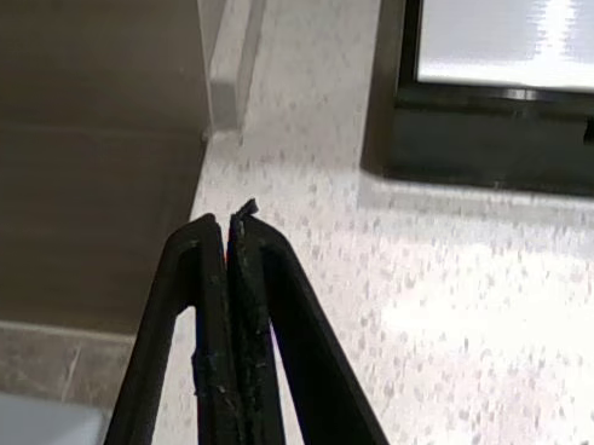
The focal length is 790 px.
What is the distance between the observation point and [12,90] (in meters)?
0.45

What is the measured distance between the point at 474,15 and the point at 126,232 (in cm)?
26.7

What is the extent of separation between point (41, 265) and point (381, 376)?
332 millimetres

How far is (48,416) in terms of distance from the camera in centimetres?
59.5

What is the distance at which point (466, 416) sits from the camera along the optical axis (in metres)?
0.36

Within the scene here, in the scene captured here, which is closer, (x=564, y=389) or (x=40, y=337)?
(x=564, y=389)

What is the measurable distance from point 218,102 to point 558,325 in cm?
20.8

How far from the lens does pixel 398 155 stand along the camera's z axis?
16.55 inches

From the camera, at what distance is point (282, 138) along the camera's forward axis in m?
0.46

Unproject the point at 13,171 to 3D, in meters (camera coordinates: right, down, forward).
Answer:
(-0.189, -0.035, 0.504)

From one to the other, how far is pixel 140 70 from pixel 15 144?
0.11 m

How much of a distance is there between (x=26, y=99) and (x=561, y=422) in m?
0.33

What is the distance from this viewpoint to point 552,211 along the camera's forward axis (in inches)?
16.83

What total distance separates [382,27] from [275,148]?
122 mm

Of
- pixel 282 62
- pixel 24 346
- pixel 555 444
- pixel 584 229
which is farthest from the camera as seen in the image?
pixel 24 346

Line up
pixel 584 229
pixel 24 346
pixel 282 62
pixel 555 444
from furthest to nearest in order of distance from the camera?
1. pixel 24 346
2. pixel 282 62
3. pixel 584 229
4. pixel 555 444

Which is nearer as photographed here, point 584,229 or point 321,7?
point 584,229

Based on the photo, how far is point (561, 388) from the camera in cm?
36.6

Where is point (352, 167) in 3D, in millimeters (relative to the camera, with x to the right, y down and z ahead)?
(28, -30, 447)

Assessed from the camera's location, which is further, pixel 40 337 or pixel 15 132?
pixel 40 337

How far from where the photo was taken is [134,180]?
0.50m

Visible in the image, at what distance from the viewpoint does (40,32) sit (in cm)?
41.0

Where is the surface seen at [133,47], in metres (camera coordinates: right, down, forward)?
(-0.087, -0.092, 0.413)
